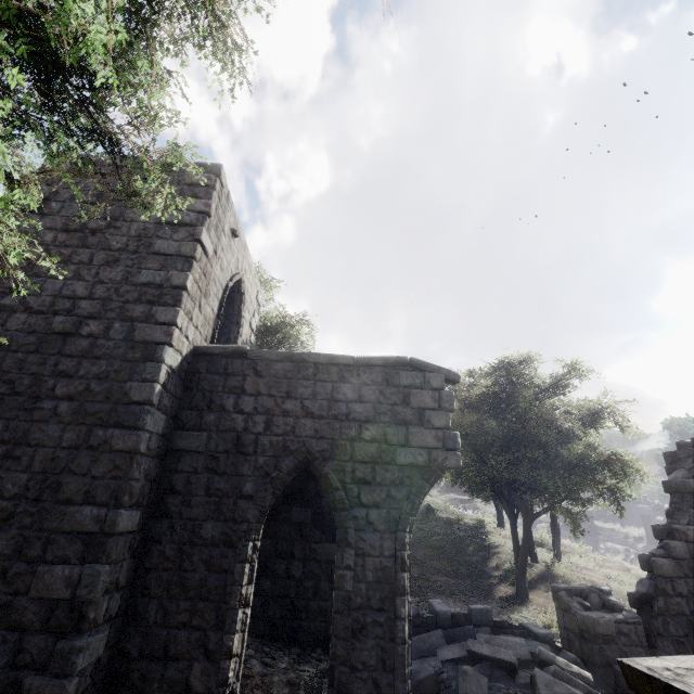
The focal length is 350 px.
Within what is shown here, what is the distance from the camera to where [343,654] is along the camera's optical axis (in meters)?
5.83

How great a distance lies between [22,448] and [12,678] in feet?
10.4

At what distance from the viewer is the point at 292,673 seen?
7.05 meters

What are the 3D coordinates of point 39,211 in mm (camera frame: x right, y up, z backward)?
(-7029, 3087, -7934)

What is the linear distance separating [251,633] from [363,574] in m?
4.10

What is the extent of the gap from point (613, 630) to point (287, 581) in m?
7.92

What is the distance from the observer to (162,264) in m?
7.51

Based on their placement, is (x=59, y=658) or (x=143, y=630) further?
(x=143, y=630)

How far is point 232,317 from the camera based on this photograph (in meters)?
11.1

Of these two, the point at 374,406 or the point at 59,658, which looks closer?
the point at 59,658

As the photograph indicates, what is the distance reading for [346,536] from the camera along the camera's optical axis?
6551 mm

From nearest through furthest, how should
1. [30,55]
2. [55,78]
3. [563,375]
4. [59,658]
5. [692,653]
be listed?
[30,55]
[55,78]
[59,658]
[692,653]
[563,375]

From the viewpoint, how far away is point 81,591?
5.11 meters

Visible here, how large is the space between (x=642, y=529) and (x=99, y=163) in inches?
3329

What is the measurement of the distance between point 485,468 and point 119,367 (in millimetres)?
14857

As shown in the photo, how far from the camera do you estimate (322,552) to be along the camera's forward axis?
8930 mm

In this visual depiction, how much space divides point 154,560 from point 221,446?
2.21 meters

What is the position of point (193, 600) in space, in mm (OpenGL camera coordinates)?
(-2686, -4432, -6074)

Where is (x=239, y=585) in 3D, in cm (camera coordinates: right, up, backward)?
(-192, -423, -616)

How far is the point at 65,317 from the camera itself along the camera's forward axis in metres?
6.82

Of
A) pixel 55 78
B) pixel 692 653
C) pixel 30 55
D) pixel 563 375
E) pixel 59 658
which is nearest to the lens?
pixel 30 55

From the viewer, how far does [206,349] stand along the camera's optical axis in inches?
312

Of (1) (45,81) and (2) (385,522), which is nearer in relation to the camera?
(1) (45,81)
